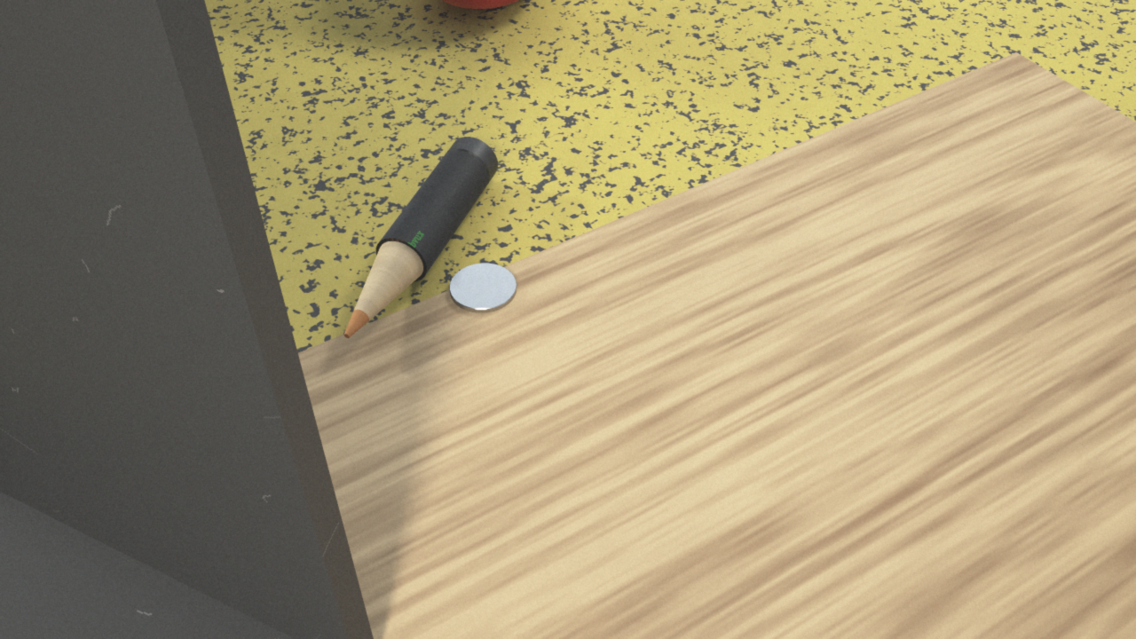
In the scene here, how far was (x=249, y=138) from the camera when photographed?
0.412 m

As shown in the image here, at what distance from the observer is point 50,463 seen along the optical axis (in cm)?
25.6

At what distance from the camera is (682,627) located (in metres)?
0.267

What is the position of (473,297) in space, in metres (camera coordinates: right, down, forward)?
(-0.030, -0.007, 0.347)

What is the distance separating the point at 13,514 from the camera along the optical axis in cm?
28.3

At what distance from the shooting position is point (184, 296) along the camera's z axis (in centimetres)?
17.5

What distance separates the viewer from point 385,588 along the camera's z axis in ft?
0.903

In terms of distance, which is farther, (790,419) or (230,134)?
(790,419)

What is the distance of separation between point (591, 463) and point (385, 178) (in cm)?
14.8

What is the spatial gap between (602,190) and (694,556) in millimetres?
154

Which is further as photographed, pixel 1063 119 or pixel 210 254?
pixel 1063 119

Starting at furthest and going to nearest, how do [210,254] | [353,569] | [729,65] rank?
[729,65]
[353,569]
[210,254]

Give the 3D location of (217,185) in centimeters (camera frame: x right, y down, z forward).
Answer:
(-4.9, -1.9, 15.2)

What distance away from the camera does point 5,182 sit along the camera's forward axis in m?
0.177

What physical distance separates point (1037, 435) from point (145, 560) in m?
0.243

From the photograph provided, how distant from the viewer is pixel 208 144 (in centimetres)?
14.8

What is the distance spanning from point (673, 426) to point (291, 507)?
13.2 centimetres
